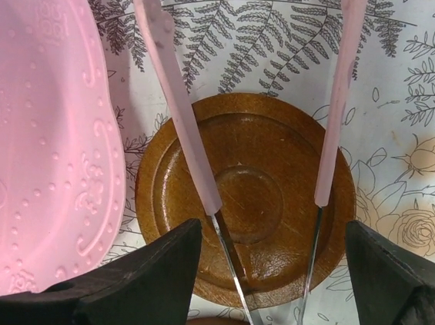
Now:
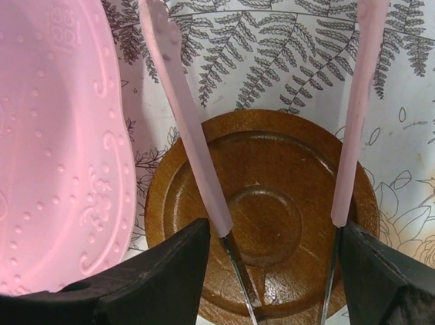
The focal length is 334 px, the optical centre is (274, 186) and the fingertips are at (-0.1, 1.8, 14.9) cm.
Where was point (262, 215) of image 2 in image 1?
[246, 194]
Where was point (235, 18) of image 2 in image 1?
[214, 7]
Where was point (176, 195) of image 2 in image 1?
[164, 177]
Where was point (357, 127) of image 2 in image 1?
[338, 111]
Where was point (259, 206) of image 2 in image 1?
[243, 185]
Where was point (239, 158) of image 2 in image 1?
[222, 140]
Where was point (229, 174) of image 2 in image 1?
[213, 156]
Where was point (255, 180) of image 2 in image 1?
[237, 160]
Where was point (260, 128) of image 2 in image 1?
[240, 111]
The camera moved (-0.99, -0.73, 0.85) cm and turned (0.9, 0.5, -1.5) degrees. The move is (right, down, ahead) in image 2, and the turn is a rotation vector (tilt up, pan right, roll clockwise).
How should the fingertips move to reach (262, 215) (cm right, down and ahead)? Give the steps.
Match in image 1: (246, 194)
Lens distortion: small
With the camera's turn undone = (246, 194) rotated by (-0.9, -0.5, 1.5) degrees = (243, 198)
Disparity in x = 243 − 262 = -19 px
Pixels from centre = 243 − 274 = -31 px
Depth = (focal length × move right − pixels from centre × move ahead) / disparity = (334 × (-0.99) − (-31) × 0.85) / (-19) = (-330.66 − (-26.35)) / (-19) = -304.31 / (-19) = 16.0 cm
Right of the camera = (x − centre x) × depth / focal length = (262 − 274) × 16.0 / 334 = -0.6 cm
Down from the camera = (y − centre y) × depth / focal length = (215 − 186) × 16.0 / 334 = 1.4 cm
Offset = (right, down, depth) − fingertips = (-0.6, 1.4, 16.0) − (-0.1, 1.8, 14.9) = (-0.5, -0.4, 1.1) cm
Between the fingers? maybe
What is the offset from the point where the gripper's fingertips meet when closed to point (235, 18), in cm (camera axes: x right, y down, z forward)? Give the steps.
Match in image 1: (214, 7)
Lens distortion: small
With the camera's turn undone = (214, 7) rotated by (-0.9, -0.5, 1.5) degrees = (216, 12)
Disparity in x = 216 − 235 = -19 px
Pixels from centre = 216 − 274 = -58 px
Depth = (focal length × move right − pixels from centre × move ahead) / disparity = (334 × (-0.99) − (-58) × 0.85) / (-19) = (-330.66 − (-49.3)) / (-19) = -281.36 / (-19) = 14.8 cm
Right of the camera ≈ -1.7 cm
Down from the camera ≈ -7.6 cm
Offset = (right, down, depth) − fingertips = (-1.7, -7.6, 14.8) − (-0.1, 1.8, 14.9) = (-1.6, -9.4, -0.1) cm
Between the fingers? no
